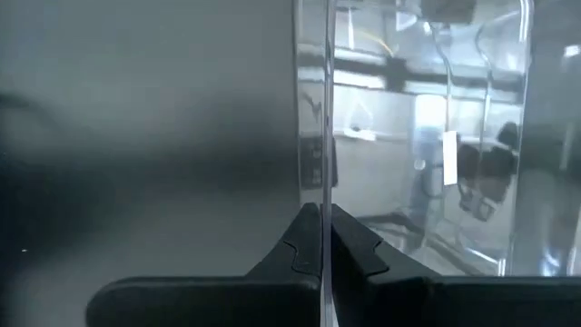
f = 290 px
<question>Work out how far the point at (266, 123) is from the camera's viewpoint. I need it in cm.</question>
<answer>About 16.1 cm</answer>
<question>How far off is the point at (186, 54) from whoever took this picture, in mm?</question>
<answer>About 145 mm</answer>
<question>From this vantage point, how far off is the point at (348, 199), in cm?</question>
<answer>About 17.9 cm</answer>
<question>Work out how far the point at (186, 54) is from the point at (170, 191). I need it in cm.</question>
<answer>About 7.1 cm</answer>
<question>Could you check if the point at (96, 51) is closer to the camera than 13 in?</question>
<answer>Yes</answer>
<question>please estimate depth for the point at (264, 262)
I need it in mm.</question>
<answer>About 64 mm</answer>
